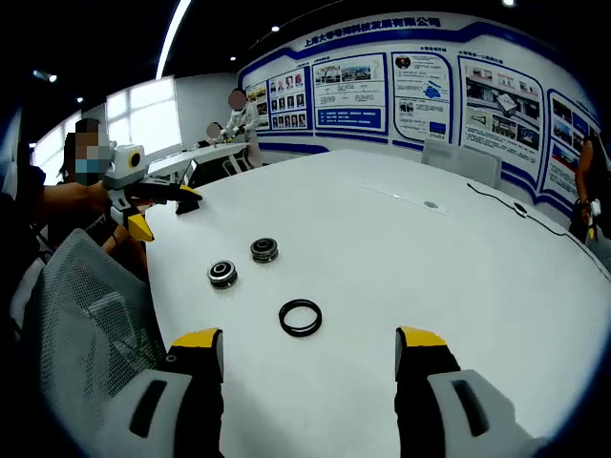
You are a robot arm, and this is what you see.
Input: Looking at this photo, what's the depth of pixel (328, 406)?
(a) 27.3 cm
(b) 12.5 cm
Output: b
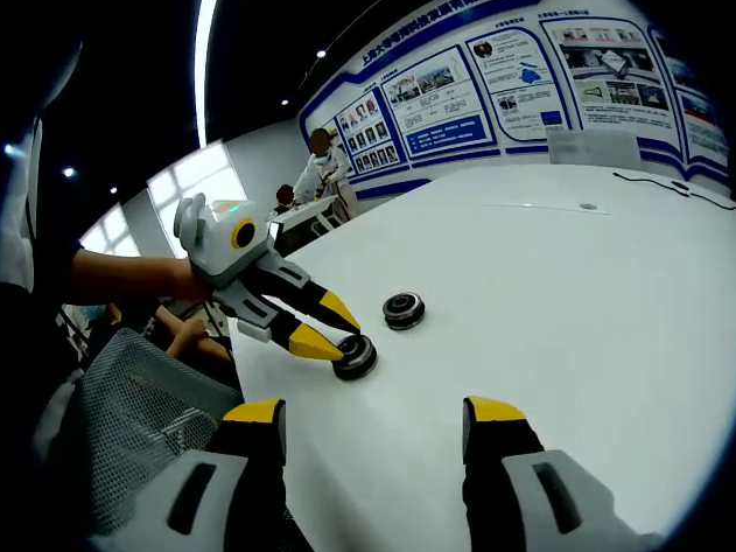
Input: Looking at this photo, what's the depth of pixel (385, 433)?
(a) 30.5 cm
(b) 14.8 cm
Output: b
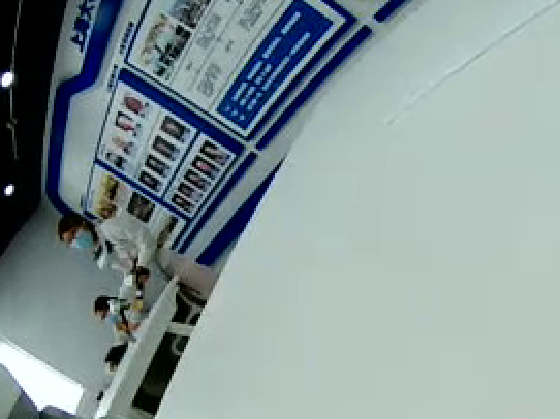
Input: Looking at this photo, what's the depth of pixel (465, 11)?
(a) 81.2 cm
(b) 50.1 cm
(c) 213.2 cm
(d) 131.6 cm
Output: b
